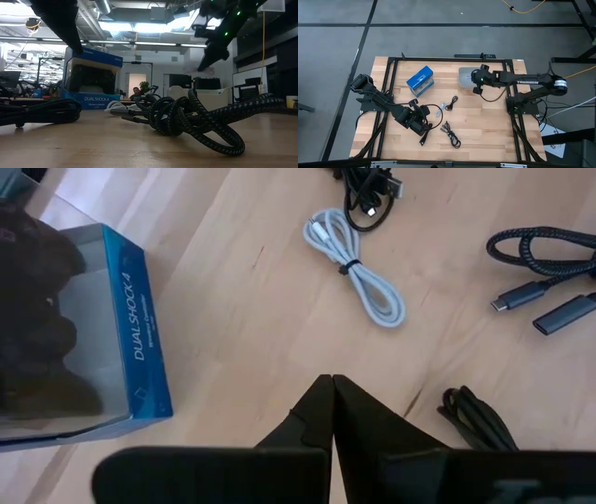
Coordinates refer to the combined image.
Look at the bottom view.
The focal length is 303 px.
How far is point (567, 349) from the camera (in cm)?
20.6
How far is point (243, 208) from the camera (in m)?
0.292
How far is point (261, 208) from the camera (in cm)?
28.8
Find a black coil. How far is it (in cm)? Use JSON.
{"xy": [477, 419], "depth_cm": 19.1}
